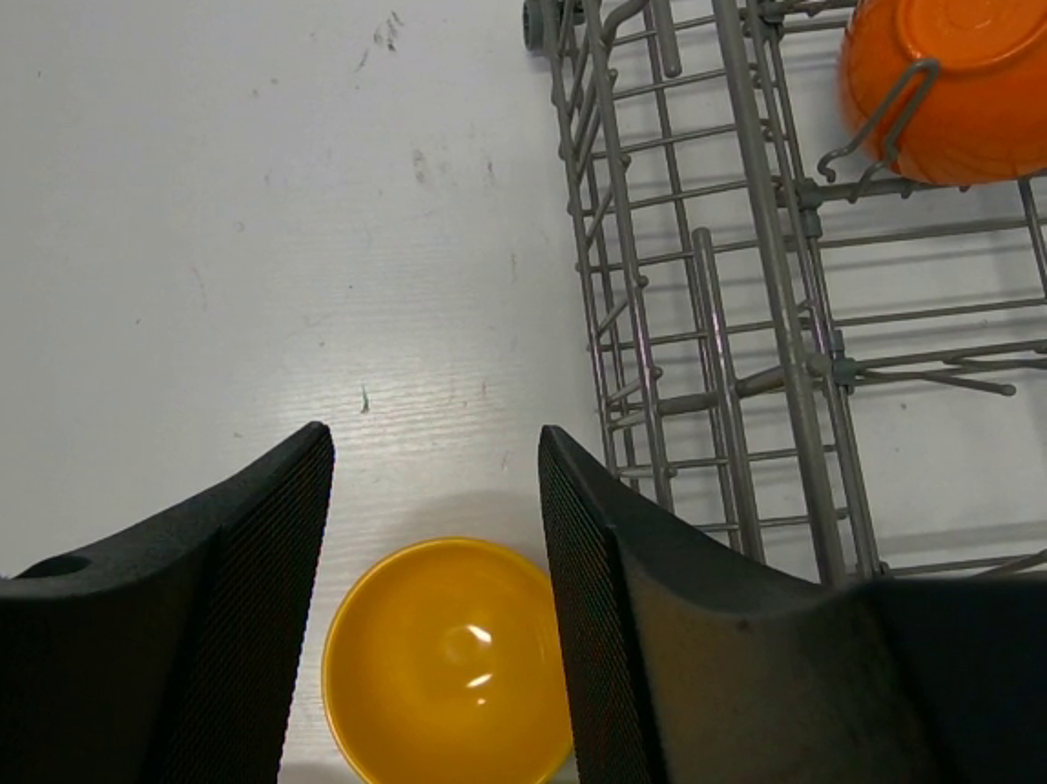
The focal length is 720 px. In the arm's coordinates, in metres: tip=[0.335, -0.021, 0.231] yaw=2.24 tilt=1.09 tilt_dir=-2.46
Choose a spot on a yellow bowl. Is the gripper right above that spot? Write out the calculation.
Yellow bowl: at (440, 668)
Spot straight below the gripper: (464, 480)
Offset right in the picture: about -0.009 m
Offset up in the picture: about -0.087 m
Picture right, in the arm's axes = (cos(yaw), sin(yaw)) = (cos(2.24), sin(2.24)) = (-0.620, 0.784)
Picture up, in the arm's axes = (-sin(yaw), cos(yaw)) = (-0.784, -0.620)
Move = offset right * picture right + offset up * picture up = -0.009 * (-0.620, 0.784) + (-0.087) * (-0.784, -0.620) = (0.074, 0.047) m
Goal = tip + move = (0.335, -0.021) + (0.074, 0.047) = (0.409, 0.026) m
Distance to move = sqrt(0.074^2 + 0.047^2) = 0.088 m
Lined up (within 0.02 m)? 0.088 >= 0.02, so no
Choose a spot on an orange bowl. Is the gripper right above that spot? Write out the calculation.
Orange bowl: at (964, 2)
Spot straight below the gripper: (464, 480)
Offset right in the picture: about 0.196 m
Offset up in the picture: about 0.179 m
Picture right, in the arm's axes = (cos(yaw), sin(yaw)) = (cos(2.24), sin(2.24)) = (-0.620, 0.784)
Picture up, in the arm's axes = (-sin(yaw), cos(yaw)) = (-0.784, -0.620)
Move = offset right * picture right + offset up * picture up = 0.196 * (-0.620, 0.784) + 0.179 * (-0.784, -0.620) = (-0.262, 0.043) m
Goal = tip + move = (0.335, -0.021) + (-0.262, 0.043) = (0.073, 0.022) m
Distance to move = sqrt((-0.262)^2 + 0.043^2) = 0.266 m
Lined up (within 0.02 m)? 0.266 >= 0.02, so no
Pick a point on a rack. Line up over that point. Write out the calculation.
Rack: at (652, 93)
Spot straight below the gripper: (464, 480)
Offset right in the picture: about 0.101 m
Offset up in the picture: about 0.207 m
Picture right, in the arm's axes = (cos(yaw), sin(yaw)) = (cos(2.24), sin(2.24)) = (-0.620, 0.784)
Picture up, in the arm's axes = (-sin(yaw), cos(yaw)) = (-0.784, -0.620)
Move = offset right * picture right + offset up * picture up = 0.101 * (-0.620, 0.784) + 0.207 * (-0.784, -0.620) = (-0.225, -0.049) m
Goal = tip + move = (0.335, -0.021) + (-0.225, -0.049) = (0.110, -0.070) m
Distance to move = sqrt((-0.225)^2 + (-0.049)^2) = 0.230 m
Already lined up (within 0.02 m)? 0.230 >= 0.02, so no
